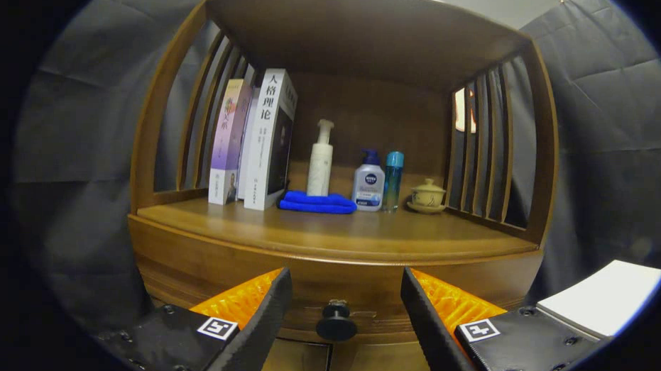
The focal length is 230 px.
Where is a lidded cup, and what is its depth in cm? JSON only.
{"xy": [427, 195], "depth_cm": 47.4}
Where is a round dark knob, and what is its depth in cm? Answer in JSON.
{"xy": [336, 325], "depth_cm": 15.8}
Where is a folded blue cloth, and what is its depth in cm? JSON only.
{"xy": [317, 202], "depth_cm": 39.1}
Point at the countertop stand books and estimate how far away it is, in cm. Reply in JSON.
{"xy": [257, 142], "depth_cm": 34.5}
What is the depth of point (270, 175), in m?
0.371
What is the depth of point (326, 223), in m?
0.318
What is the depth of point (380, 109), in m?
0.560
